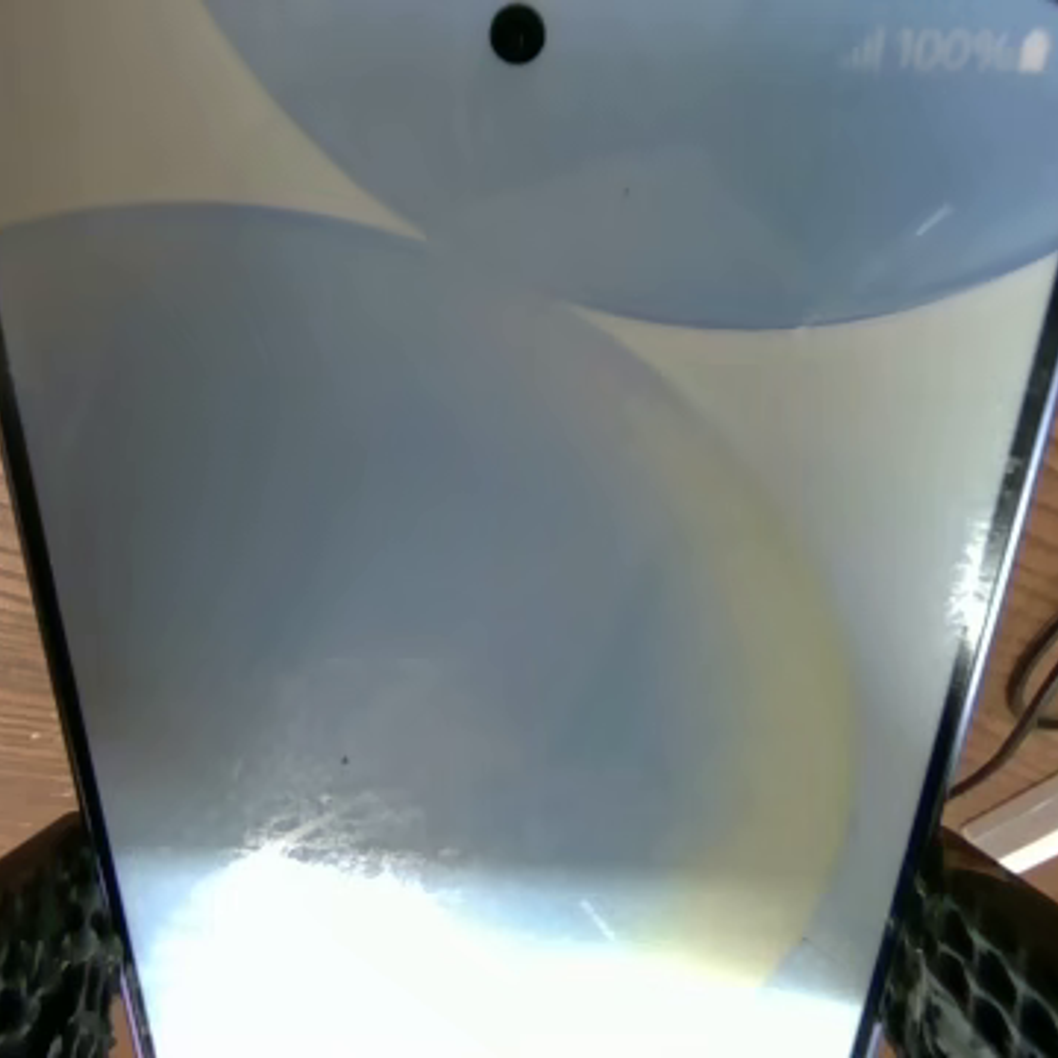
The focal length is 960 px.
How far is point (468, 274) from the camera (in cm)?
6.4
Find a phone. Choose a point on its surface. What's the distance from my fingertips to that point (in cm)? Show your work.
Where the fingertips would meet: pixel (513, 868), depth: about 9.5 cm
Phone: pixel (530, 310), depth: about 6.5 cm
Forward = object depth - fingertip depth = 6.5 - 9.5 = -3.0 cm
Right of the fingertips: about 0.1 cm
Down from the fingertips: about -4.9 cm
Distance = sqrt(forward^2 + right^2 + down^2) = sqrt((-3.0)^2 + 0.1^2 + (-4.9)^2) = 5.7 cm
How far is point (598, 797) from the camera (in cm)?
8.1
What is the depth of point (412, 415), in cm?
6.8
